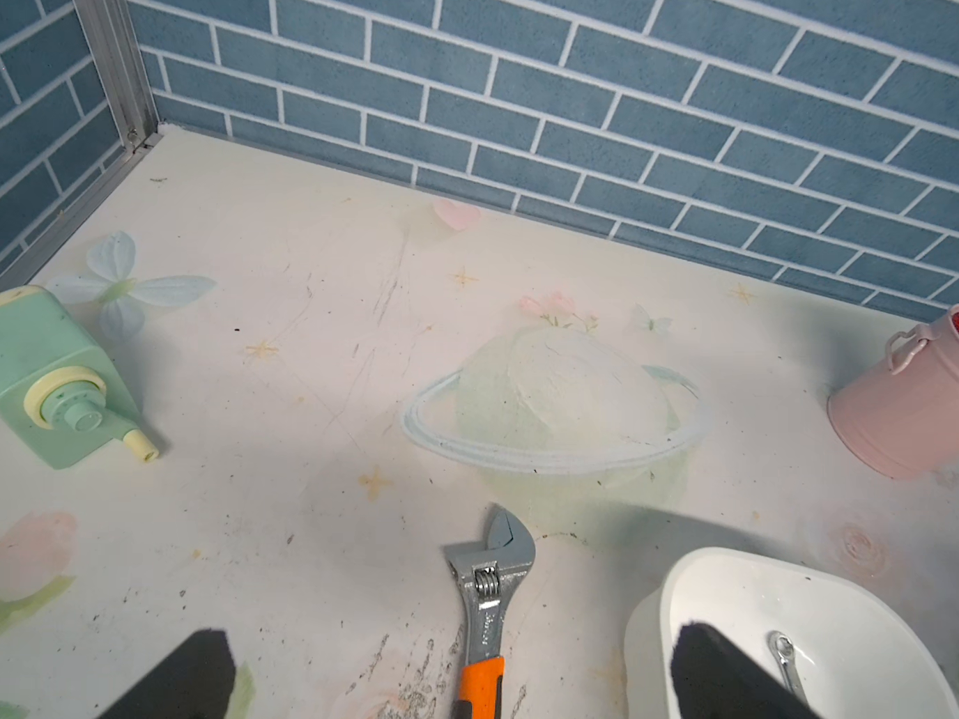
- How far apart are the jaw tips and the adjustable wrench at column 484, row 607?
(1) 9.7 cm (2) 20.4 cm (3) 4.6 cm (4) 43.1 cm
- (2) 20.4 cm
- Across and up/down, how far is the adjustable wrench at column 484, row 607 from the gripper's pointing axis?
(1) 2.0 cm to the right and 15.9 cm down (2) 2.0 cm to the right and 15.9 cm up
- (1) 2.0 cm to the right and 15.9 cm down
